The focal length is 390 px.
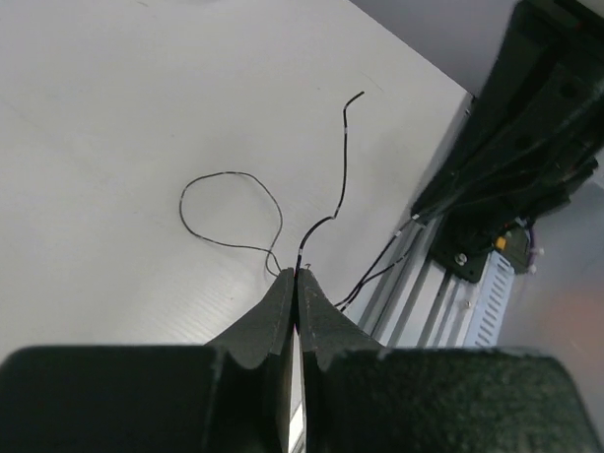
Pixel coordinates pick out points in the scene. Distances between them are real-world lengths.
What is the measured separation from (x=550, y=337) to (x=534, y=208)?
0.177 m

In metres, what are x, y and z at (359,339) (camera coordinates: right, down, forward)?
(0.012, 0.024, 0.081)

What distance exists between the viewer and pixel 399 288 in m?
0.429

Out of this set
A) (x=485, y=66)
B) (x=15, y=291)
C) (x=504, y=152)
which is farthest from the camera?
(x=485, y=66)

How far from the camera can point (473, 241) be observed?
47.9 centimetres

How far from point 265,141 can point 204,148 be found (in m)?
0.073

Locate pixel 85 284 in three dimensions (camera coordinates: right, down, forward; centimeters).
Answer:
(-18.0, 4.8, 31.7)

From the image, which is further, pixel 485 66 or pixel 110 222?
pixel 485 66

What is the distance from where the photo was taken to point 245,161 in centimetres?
42.9

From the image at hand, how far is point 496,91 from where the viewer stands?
0.207m

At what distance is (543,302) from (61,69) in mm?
630

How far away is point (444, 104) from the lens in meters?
0.611

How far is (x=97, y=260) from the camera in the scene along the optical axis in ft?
1.079

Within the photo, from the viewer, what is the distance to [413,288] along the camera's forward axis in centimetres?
43.7

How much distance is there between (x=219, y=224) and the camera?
38.4cm

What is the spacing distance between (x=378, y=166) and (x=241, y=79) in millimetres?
204

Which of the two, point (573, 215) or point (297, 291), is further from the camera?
point (573, 215)
